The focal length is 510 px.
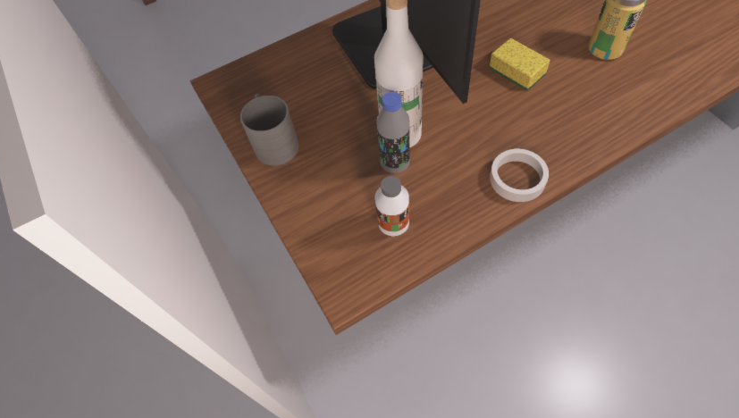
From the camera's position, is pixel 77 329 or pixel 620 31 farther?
pixel 77 329

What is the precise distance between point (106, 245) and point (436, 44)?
0.61m

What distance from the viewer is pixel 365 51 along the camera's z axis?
3.454ft

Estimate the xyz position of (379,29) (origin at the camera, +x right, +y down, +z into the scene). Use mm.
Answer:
(21, -383, 1083)

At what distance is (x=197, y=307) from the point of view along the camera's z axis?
0.62m

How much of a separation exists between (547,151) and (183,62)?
1771mm

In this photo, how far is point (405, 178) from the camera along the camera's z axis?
0.90m

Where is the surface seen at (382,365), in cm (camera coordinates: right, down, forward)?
(3.6, 45.1, 146.1)

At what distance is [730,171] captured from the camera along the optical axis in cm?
170.2

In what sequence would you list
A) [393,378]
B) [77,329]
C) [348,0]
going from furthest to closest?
[348,0], [77,329], [393,378]

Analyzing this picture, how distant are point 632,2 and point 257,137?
2.276ft

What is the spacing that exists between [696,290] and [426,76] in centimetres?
110.9

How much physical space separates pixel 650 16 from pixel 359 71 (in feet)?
2.03

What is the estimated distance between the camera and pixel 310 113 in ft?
3.24

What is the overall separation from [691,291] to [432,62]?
3.818 feet

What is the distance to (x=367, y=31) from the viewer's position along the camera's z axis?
1.08 metres

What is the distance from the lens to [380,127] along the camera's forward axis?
0.81 meters

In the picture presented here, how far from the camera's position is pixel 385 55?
29.92 inches

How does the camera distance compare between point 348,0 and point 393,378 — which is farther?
point 348,0

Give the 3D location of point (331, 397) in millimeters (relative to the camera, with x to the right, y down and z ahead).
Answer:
(-108, 530, 1426)

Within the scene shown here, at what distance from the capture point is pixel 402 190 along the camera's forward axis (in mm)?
768

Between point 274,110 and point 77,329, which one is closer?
point 274,110

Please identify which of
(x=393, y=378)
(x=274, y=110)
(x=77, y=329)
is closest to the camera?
(x=274, y=110)
